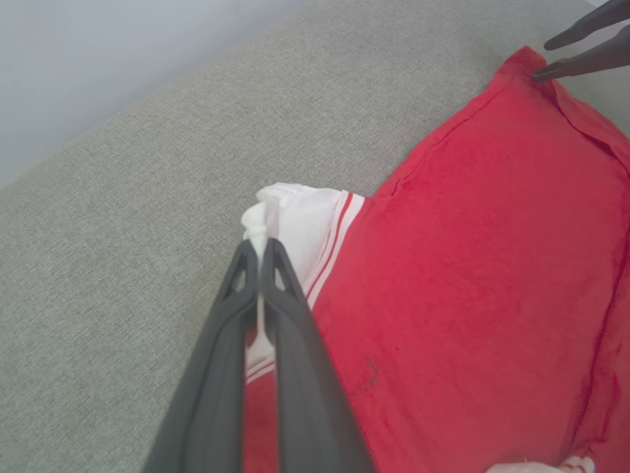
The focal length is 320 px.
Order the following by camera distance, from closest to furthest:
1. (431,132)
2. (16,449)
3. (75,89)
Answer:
(16,449), (431,132), (75,89)

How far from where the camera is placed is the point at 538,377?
0.23 metres

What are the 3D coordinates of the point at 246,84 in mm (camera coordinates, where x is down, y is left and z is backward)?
(-147, 65, -301)

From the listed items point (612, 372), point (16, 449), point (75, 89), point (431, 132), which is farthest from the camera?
point (75, 89)

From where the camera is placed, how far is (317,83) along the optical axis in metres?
0.31

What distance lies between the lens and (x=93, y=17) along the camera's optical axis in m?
0.33

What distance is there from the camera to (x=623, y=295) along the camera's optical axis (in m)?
0.26

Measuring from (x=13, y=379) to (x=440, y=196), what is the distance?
32.5 centimetres

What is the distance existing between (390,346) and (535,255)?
0.14m

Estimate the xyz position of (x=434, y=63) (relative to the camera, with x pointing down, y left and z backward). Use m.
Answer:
(-0.177, -0.121, -0.336)

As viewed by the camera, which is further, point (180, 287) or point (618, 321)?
point (618, 321)

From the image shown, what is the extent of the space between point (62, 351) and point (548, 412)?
1.041 feet

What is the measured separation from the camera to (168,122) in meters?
0.27

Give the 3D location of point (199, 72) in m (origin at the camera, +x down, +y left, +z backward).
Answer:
(-0.166, 0.116, -0.307)

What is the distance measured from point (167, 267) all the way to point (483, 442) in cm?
23.1

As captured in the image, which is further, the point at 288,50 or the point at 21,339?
the point at 288,50

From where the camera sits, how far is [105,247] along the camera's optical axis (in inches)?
8.56

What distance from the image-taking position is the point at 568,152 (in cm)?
31.4

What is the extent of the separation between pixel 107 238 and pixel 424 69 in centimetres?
33.0

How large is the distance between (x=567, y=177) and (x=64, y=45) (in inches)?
21.03

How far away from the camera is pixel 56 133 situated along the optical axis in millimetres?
380

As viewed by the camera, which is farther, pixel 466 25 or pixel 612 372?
pixel 466 25

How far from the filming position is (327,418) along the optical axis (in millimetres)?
57
